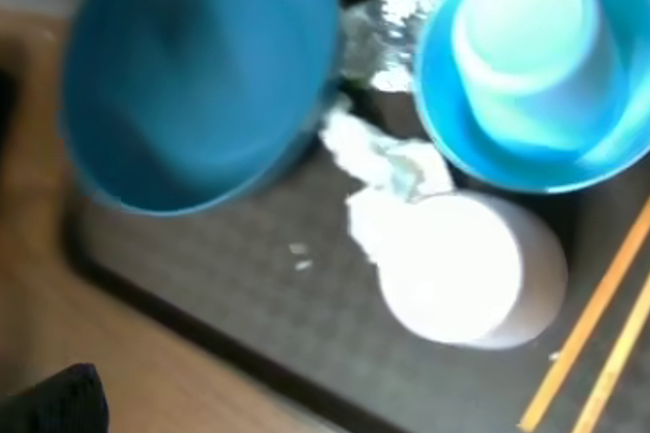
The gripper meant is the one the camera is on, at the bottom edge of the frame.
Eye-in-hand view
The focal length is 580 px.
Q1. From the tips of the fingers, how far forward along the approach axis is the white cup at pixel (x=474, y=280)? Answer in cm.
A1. 11.2

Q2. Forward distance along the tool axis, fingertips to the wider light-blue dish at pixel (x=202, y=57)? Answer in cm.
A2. 32.0

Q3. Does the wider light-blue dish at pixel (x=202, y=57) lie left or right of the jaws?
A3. left

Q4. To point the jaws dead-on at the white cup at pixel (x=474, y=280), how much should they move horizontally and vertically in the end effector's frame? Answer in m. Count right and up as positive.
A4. (0.037, -0.045)

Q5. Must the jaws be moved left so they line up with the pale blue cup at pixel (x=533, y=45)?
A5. No.

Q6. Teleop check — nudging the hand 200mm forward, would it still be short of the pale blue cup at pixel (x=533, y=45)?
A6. No.

